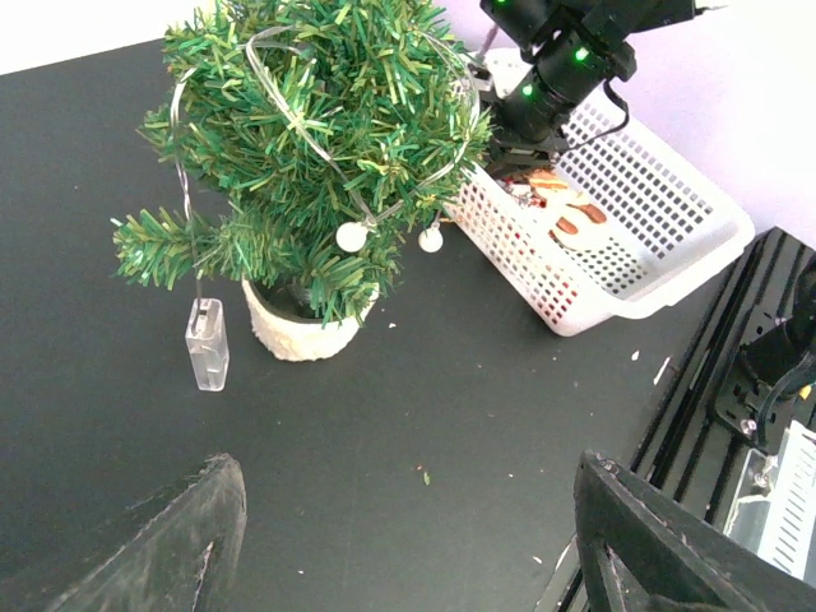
Operator: In gripper-forward terms, how far away is the basket at <536, 262> from the tips?
Robot: 36.5 cm.
Operator: Side offset from my fingertips to the basket at <536, 262>?
Robot: Right: 11.2 cm.
